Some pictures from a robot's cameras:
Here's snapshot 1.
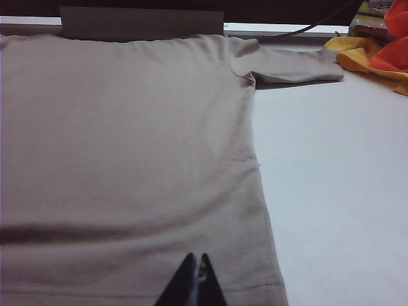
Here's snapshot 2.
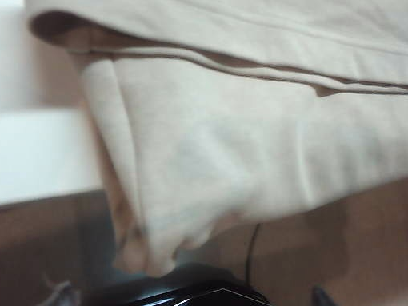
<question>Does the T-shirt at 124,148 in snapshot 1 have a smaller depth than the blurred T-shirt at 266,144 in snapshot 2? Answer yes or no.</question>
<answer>no</answer>
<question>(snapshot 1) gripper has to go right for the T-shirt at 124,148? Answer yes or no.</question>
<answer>no</answer>
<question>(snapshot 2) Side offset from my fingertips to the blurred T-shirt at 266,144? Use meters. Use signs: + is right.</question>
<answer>0.027</answer>
